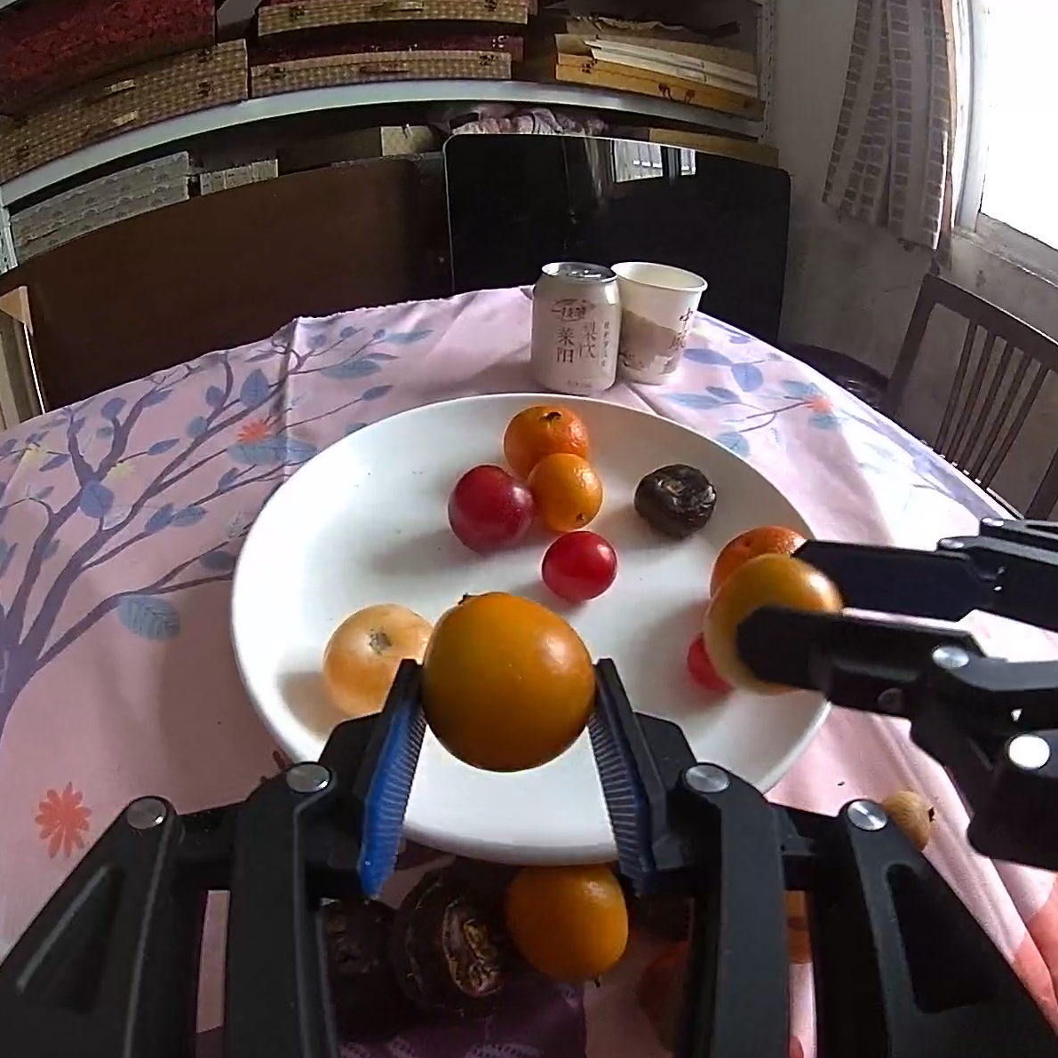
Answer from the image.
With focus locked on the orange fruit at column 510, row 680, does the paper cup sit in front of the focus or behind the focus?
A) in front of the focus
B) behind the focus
B)
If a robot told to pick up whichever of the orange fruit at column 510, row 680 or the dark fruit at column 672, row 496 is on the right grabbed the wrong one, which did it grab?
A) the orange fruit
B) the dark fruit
A)
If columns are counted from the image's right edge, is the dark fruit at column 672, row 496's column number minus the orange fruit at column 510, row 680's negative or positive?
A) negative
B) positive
A)
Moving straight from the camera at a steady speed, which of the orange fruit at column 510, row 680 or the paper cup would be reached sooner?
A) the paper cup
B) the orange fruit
B)
